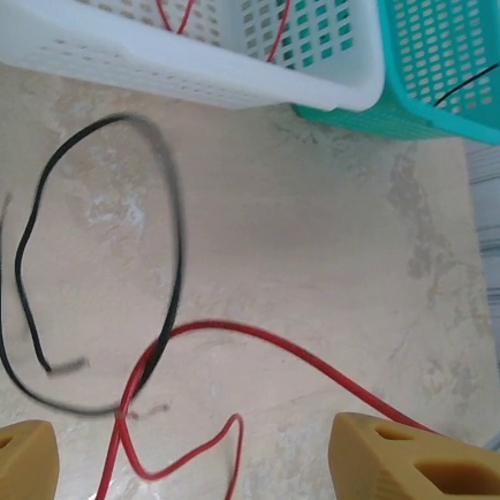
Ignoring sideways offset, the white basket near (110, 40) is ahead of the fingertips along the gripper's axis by 121 mm.
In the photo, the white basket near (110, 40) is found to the left of the gripper.
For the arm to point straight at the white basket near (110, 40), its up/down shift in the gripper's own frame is 76 mm up.
